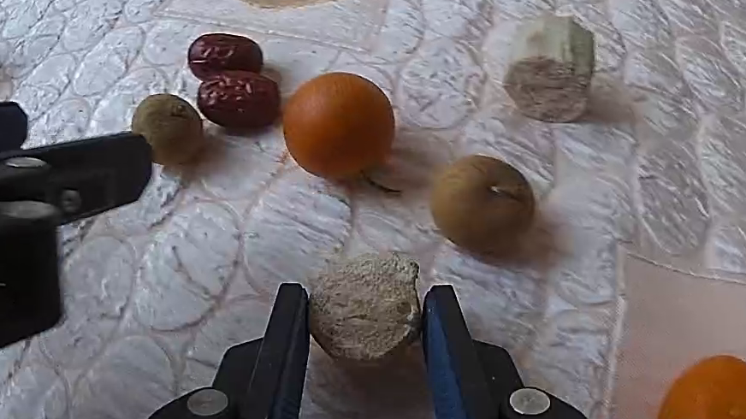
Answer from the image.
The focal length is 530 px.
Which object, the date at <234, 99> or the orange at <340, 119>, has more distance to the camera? The date.
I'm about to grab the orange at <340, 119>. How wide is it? 31 millimeters.
